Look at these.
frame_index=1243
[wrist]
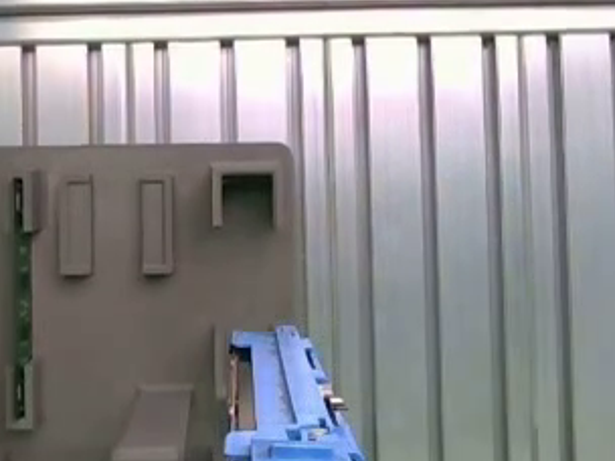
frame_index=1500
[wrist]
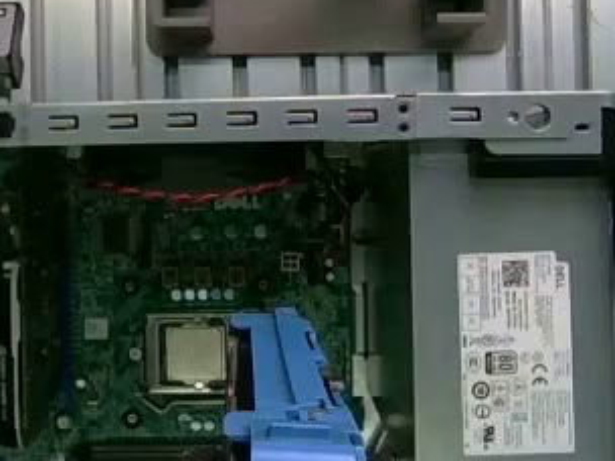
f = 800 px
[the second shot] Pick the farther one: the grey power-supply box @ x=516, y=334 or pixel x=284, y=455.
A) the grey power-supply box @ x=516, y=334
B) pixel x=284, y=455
A
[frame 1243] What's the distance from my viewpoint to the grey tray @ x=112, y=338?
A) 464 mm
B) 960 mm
A
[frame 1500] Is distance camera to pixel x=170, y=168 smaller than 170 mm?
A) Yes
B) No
B
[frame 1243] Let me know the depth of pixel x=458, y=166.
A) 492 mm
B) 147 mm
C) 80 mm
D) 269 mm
A
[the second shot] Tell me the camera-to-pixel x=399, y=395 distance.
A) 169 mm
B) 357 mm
B
